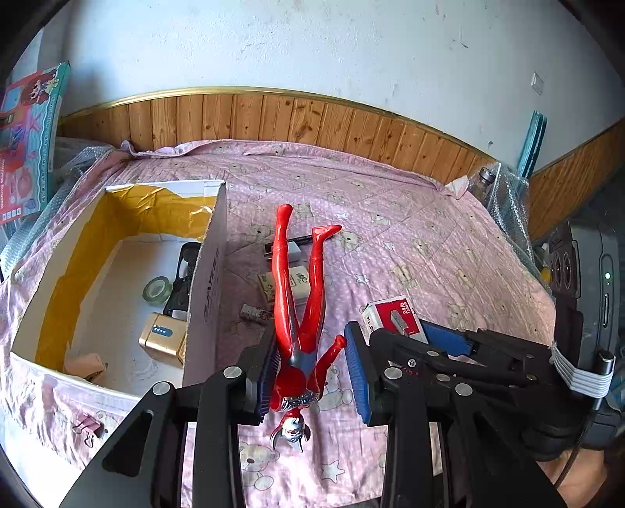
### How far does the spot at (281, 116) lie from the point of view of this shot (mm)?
618 mm.

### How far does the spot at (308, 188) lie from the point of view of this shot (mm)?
599 mm.

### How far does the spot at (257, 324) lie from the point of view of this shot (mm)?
304 mm.

